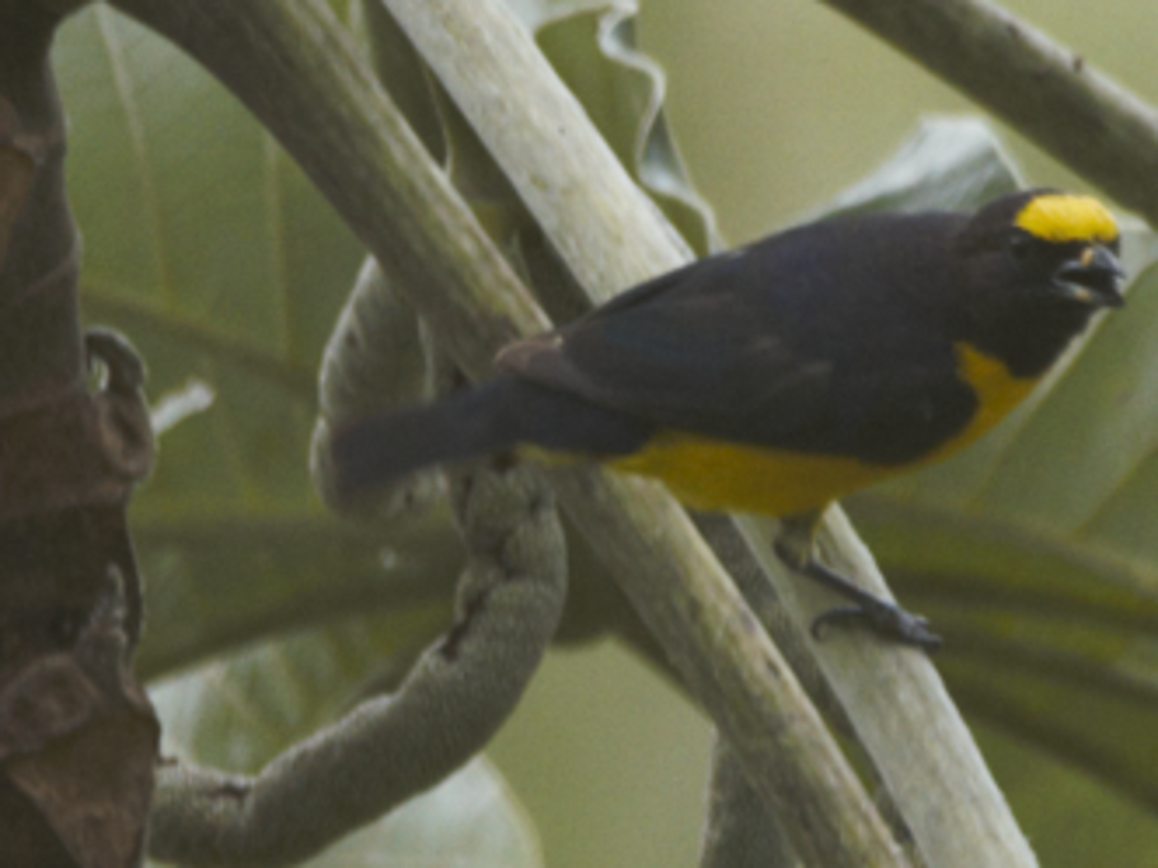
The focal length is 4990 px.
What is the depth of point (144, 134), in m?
0.73
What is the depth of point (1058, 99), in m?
0.58
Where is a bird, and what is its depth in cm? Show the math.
Location: (786, 371)
Edge pixels: (340, 482), (1121, 287)
Span in pixels = sqrt((1121 - 340)^2 + (482 - 287)^2) = 805 px
Real span ≈ 10.2 cm
Distance = focal length * real span / span in pixels = 4990 * 10.2 / 805 = 63.2 cm
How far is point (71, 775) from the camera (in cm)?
57.5
